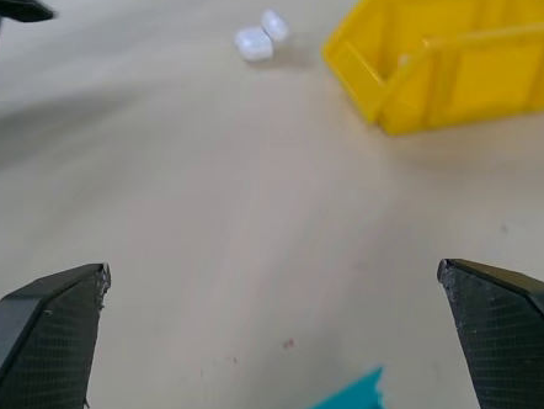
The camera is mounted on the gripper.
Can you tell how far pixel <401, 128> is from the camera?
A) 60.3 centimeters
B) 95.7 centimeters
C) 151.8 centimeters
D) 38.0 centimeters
D) 38.0 centimeters

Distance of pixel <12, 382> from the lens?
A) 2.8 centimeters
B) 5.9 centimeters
B) 5.9 centimeters

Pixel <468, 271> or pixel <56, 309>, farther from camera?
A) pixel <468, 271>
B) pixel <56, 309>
A) pixel <468, 271>

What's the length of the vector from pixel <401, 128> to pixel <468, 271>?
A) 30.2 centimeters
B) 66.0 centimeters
A) 30.2 centimeters

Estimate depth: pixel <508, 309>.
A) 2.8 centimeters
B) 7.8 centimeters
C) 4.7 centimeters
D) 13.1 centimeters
B) 7.8 centimeters

